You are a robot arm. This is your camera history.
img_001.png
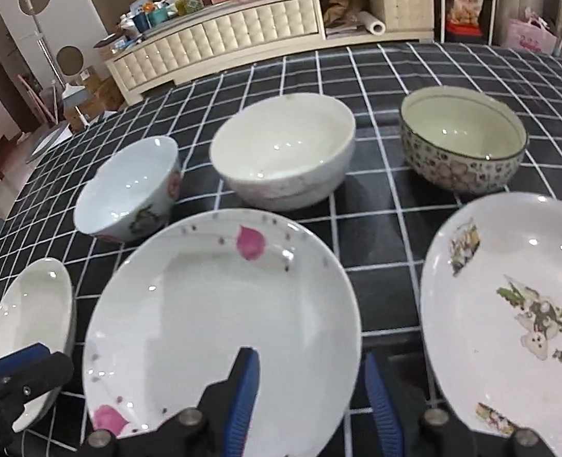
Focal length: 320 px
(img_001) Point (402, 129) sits 19.9 centimetres from the camera.
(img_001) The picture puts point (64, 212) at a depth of 34.6 centimetres.
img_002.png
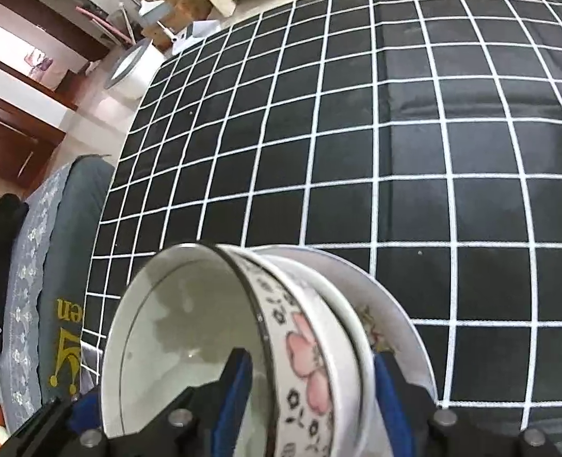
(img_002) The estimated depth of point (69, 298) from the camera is 48.2 centimetres.
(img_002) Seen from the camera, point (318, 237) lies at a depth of 20.2 centimetres.
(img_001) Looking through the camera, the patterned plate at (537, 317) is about 13.7 centimetres away.
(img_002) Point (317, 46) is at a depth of 27.2 centimetres.
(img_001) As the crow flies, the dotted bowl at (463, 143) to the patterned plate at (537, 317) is 15.2 centimetres.
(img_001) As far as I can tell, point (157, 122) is 40.9 centimetres from the camera.
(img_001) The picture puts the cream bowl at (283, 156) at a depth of 25.8 centimetres.
